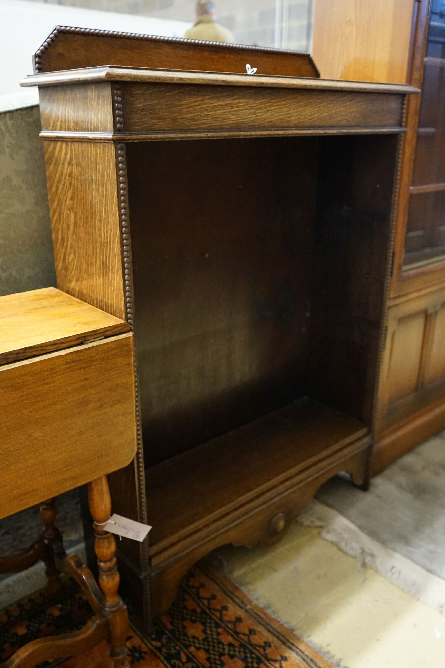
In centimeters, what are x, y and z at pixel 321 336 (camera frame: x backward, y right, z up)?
(-214, 38, -1)

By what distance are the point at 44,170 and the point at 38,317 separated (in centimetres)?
45

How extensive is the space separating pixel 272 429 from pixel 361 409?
1.10 ft

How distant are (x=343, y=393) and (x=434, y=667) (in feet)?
3.06

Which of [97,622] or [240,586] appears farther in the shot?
[240,586]

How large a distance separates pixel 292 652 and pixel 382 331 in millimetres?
1016

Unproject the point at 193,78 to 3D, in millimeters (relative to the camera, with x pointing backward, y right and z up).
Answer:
(-1106, -58, 505)

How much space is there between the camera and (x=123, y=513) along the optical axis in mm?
1389

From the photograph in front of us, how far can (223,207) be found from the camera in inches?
68.4

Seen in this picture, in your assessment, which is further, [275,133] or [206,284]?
[206,284]

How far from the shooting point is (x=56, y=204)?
1.28 meters

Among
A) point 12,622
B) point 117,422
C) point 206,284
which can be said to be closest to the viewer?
point 117,422

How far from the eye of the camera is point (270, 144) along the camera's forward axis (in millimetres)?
1805

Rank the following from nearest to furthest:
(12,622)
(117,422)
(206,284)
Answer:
(117,422) < (12,622) < (206,284)

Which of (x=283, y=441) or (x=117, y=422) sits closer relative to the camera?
(x=117, y=422)

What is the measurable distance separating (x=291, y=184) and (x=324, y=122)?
0.49 m

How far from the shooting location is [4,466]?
979 mm

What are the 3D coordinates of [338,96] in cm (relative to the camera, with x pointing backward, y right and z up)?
(-146, 30, 62)

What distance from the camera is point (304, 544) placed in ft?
5.96

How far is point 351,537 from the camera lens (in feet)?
6.04

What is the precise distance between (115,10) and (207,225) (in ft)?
13.8

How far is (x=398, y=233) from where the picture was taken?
1.91 meters

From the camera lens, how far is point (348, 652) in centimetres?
144
